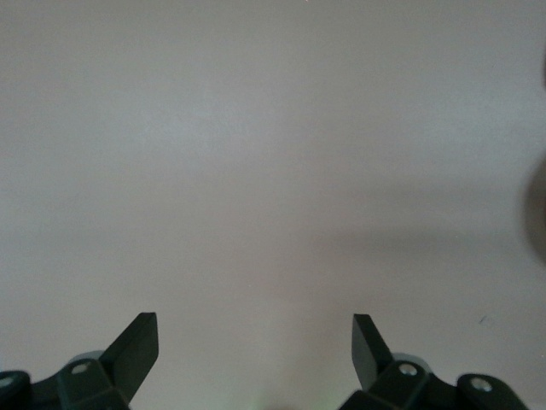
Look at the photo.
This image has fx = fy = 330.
Relative to the camera, the surface at x=412, y=289 sits at a depth of 64.2 centimetres.
The depth of the surface at x=285, y=171 is 62.2 centimetres.
From the surface at x=412, y=289 to the surface at x=295, y=379 it is 30.6 centimetres.
